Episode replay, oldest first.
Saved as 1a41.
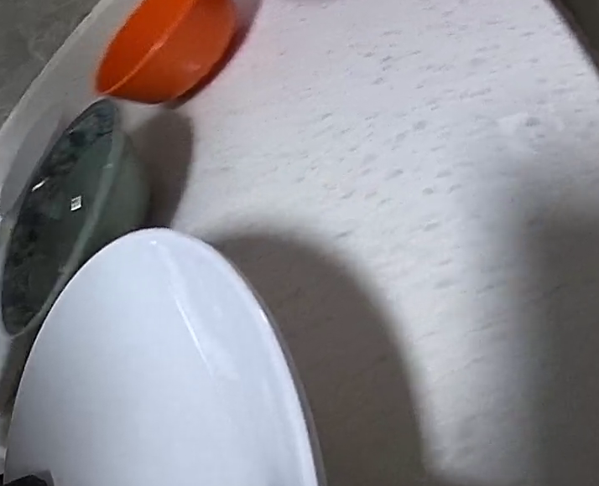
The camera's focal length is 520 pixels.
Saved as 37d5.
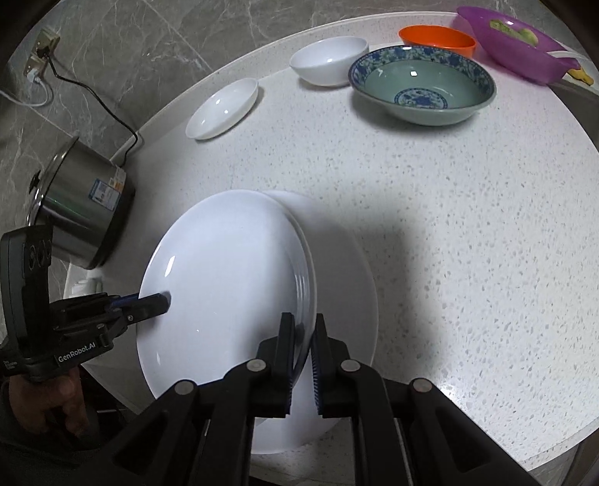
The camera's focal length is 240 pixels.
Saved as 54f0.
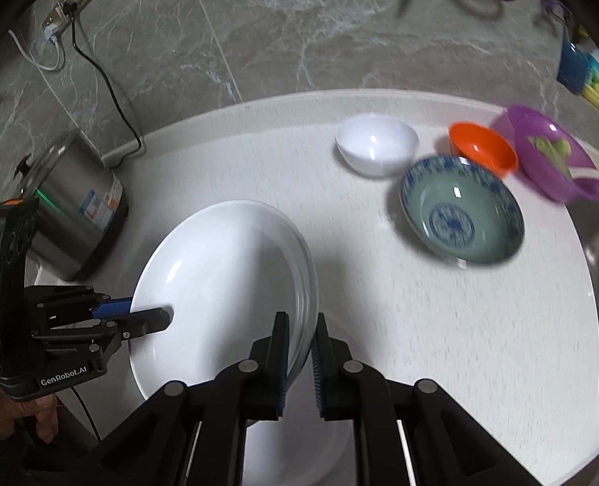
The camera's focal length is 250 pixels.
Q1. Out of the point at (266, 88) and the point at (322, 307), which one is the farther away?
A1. the point at (266, 88)

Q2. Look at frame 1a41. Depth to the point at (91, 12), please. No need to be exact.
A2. 42 centimeters

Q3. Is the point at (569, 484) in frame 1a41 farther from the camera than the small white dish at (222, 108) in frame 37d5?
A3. no

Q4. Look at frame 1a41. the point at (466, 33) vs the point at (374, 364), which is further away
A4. the point at (466, 33)

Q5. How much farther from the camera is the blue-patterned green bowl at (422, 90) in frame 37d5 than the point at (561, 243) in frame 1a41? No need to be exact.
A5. 7 centimeters

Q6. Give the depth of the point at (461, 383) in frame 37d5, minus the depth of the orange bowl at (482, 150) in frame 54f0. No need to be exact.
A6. -17 centimeters

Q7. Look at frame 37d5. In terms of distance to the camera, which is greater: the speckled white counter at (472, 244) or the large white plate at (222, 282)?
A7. the large white plate

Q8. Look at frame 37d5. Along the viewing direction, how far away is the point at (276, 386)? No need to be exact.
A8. 7 centimeters

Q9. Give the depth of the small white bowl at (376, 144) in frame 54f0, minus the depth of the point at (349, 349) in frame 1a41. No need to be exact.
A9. 18 centimeters

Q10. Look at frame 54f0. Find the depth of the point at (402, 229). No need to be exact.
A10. 27 centimeters

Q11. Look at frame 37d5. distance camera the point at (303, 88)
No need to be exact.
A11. 30 centimeters

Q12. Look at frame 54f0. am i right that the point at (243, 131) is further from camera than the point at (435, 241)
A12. yes

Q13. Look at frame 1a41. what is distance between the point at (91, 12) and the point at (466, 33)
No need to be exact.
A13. 36 centimeters

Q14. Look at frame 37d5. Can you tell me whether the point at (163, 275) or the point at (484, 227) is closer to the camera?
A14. the point at (484, 227)

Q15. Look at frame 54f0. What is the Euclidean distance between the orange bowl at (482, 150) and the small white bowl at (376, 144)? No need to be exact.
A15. 18 centimeters

